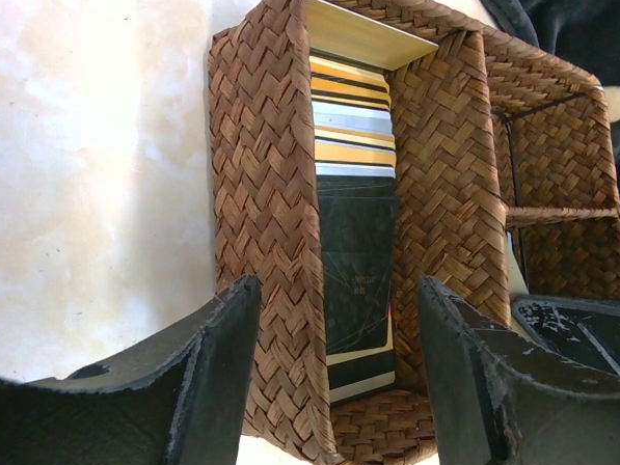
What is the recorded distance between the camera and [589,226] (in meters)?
0.300

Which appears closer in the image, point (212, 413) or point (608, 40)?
point (212, 413)

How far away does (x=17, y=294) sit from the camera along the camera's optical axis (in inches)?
6.49

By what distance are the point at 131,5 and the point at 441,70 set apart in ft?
0.495

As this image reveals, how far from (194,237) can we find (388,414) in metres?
0.121

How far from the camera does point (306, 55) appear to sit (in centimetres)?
15.4

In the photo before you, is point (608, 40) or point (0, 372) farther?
point (608, 40)

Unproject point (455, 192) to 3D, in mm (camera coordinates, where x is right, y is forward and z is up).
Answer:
(75, 226, 21)

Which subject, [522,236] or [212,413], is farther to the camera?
[522,236]

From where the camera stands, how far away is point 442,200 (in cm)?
23.2

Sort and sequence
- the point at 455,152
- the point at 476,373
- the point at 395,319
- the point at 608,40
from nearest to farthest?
the point at 476,373 < the point at 455,152 < the point at 395,319 < the point at 608,40

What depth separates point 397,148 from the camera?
25.6cm

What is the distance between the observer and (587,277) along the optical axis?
299mm

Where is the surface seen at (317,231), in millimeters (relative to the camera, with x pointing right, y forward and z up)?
(3, 146, 0)

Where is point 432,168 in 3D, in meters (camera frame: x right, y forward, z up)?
(0.066, 0.237, 0.034)

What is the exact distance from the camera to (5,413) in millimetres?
43

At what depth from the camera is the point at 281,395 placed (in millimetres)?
158

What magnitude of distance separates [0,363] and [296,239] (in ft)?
0.365

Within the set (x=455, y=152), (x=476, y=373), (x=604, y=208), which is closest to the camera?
(x=476, y=373)

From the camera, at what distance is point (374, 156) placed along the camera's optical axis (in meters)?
0.250

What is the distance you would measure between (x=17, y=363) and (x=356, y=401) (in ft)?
0.493

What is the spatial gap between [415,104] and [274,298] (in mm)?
144

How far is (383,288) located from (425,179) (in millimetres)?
64
